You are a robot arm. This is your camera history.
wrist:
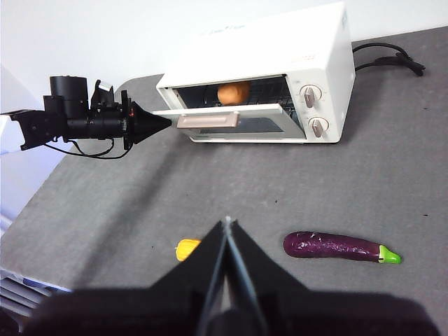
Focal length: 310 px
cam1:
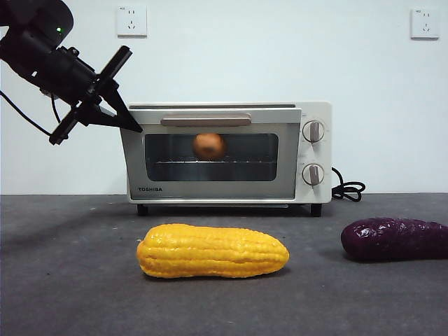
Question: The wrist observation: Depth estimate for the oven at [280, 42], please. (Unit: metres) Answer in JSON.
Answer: {"answer_m": 0.587}

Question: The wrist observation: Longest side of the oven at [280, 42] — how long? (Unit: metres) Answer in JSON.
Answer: {"answer_m": 0.476}

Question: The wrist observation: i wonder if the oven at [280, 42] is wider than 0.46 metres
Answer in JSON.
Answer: {"answer": false}

